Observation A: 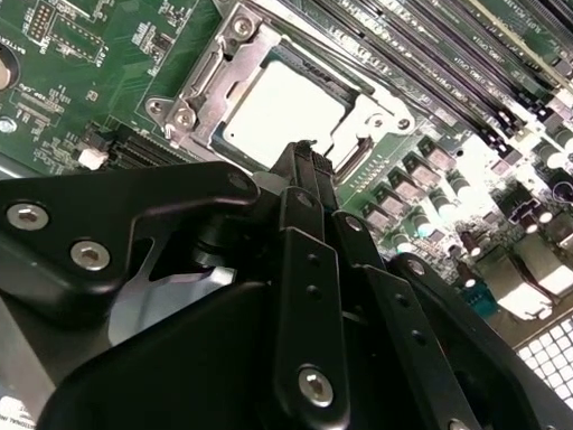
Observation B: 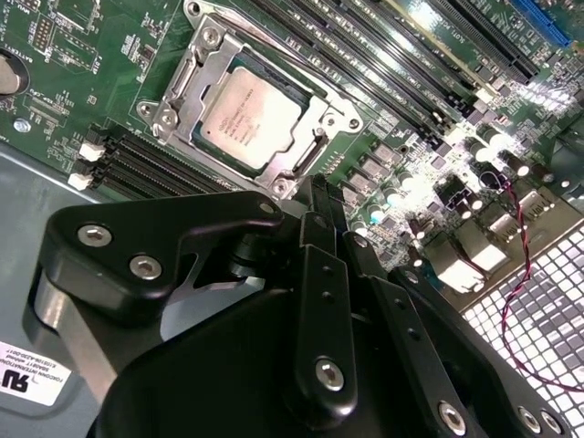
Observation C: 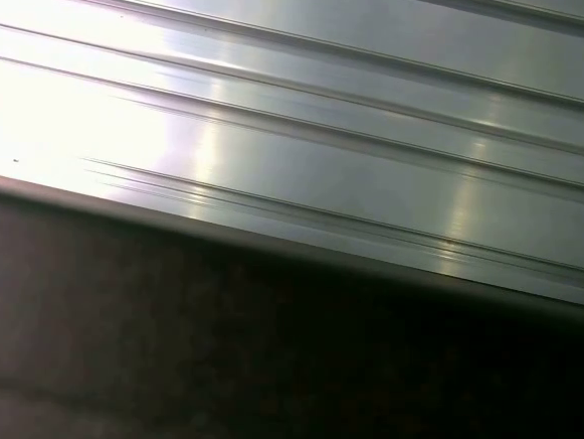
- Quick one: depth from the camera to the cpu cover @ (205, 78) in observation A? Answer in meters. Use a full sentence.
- Seen from the camera, the cpu cover @ (205, 78) in observation A lies at a depth of 0.176 metres.
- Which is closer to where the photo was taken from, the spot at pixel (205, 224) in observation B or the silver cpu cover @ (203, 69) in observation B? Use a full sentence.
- Of the spot at pixel (205, 224) in observation B and the silver cpu cover @ (203, 69) in observation B, the one in front from the camera's view is the spot at pixel (205, 224) in observation B.
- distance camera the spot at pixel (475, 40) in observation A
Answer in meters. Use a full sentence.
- The z-distance from the camera to the spot at pixel (475, 40) in observation A is 0.175 metres.
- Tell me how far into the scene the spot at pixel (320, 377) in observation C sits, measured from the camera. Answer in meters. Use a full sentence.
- Relative to the camera, the spot at pixel (320, 377) in observation C sits at a depth of 0.176 metres.
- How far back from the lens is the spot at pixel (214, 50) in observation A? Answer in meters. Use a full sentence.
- Relative to the camera, the spot at pixel (214, 50) in observation A sits at a depth of 0.171 metres.
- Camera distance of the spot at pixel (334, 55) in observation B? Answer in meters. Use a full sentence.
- The spot at pixel (334, 55) in observation B lies at roughly 0.171 metres from the camera.
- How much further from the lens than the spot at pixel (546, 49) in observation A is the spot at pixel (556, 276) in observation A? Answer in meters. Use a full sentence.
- The spot at pixel (556, 276) in observation A sits deeper in the scene than the spot at pixel (546, 49) in observation A, by 0.036 metres.
